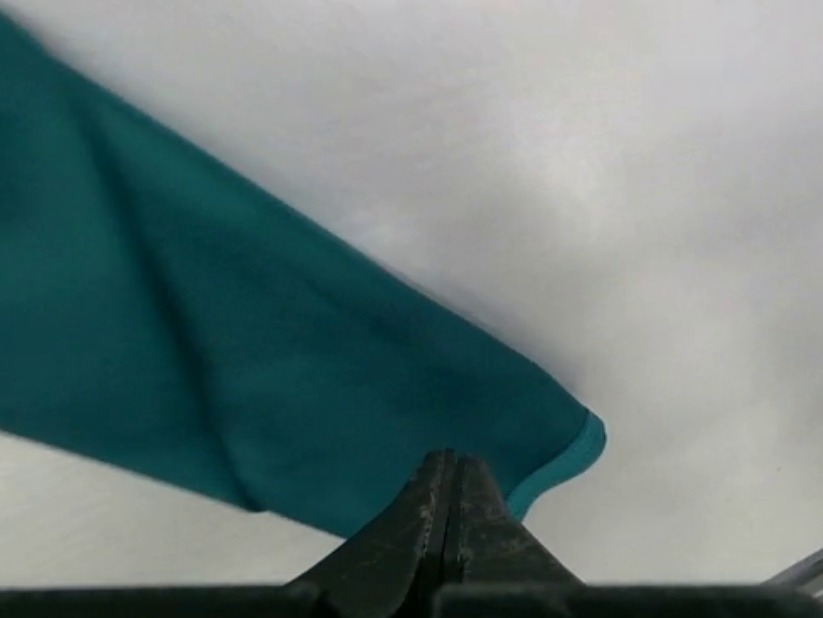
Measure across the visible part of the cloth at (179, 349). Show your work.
Physical span ≈ 8.2 cm
Endpoints: (107, 460), (276, 202)
Span in pixels = √((276 − 107)² + (460 − 202)²) = 308 px
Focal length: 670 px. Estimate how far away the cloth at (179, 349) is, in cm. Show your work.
Depth = focal length × physical span ÷ span in pixels = 670 × 8.2 ÷ 308 = 17.8 cm
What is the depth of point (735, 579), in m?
0.335
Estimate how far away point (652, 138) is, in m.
0.201
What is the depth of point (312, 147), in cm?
16.3
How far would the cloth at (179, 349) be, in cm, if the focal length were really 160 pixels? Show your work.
Depth = focal length × physical span ÷ span in pixels = 160 × 8.2 ÷ 308 = 4.3 cm
